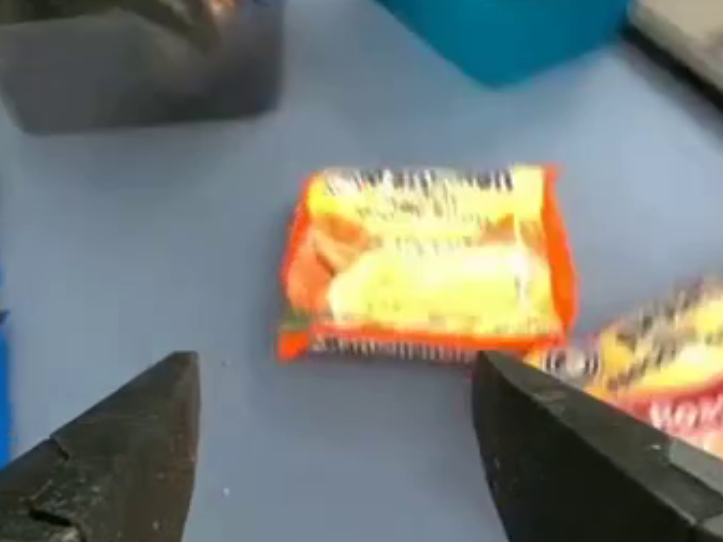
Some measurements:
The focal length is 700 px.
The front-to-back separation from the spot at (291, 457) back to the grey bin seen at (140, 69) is 0.10 m.
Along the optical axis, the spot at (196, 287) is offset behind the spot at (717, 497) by 0.29 m.
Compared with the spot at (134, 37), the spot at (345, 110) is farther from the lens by 0.07 m.
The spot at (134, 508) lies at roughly 0.07 m from the camera.
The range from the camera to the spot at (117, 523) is 0.06 m.
